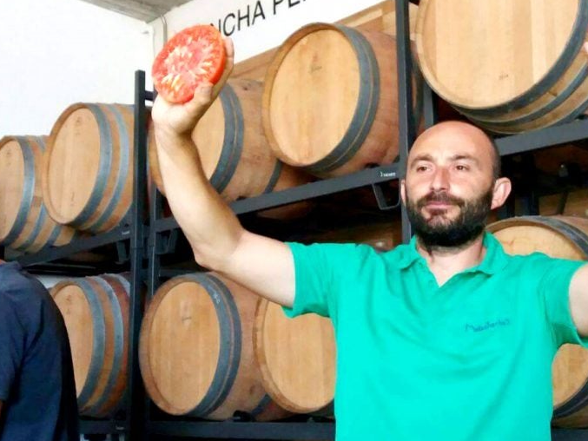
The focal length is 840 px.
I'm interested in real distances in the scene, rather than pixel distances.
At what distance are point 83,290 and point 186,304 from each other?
2.63ft

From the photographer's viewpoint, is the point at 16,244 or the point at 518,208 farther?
the point at 16,244

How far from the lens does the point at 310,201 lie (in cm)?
378

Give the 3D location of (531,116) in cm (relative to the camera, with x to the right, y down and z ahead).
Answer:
(74, -32, 259)

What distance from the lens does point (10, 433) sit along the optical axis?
2496 mm

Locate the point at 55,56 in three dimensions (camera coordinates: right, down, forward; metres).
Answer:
(-1.61, -1.11, 5.93)

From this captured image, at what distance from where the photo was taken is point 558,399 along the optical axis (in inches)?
90.8

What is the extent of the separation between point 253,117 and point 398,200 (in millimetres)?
734

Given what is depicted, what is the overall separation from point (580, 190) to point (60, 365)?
2097mm

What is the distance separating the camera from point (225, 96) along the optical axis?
369cm

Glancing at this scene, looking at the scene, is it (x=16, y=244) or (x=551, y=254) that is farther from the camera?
(x=16, y=244)

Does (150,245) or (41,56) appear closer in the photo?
(150,245)

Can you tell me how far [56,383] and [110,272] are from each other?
9.80 feet

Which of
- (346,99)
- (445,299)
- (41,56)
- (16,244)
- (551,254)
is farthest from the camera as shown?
(41,56)

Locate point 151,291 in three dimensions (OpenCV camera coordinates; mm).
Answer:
(-691, 346, 4188)

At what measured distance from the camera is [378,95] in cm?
307

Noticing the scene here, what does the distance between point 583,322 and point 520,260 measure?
0.20 meters

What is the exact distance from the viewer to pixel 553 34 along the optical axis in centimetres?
246

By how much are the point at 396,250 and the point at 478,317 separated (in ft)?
1.03

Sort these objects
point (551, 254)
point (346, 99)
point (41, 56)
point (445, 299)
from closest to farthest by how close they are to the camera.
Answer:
point (445, 299) < point (551, 254) < point (346, 99) < point (41, 56)

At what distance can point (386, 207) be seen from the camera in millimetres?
3136

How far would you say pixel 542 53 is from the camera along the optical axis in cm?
248

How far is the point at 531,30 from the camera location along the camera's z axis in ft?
8.28
